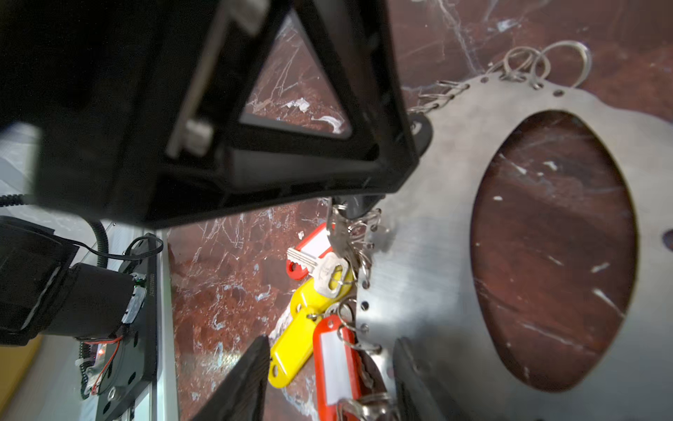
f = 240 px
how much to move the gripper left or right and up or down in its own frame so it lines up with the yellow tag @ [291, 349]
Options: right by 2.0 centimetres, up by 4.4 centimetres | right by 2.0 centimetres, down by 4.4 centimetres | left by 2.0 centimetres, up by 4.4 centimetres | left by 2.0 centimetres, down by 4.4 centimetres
left by 2.0 centimetres, down by 4.4 centimetres
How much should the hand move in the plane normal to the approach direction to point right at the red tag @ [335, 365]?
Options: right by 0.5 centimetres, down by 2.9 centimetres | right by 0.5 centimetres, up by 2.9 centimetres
right by 0.5 centimetres, down by 2.9 centimetres
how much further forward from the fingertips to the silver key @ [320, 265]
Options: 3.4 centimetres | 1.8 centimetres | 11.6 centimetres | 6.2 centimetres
6.2 centimetres
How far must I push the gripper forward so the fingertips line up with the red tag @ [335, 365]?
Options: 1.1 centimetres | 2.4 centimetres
1.1 centimetres
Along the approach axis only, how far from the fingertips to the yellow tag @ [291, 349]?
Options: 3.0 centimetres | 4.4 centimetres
3.0 centimetres
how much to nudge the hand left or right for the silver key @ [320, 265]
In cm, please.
Left by 0.3 centimetres
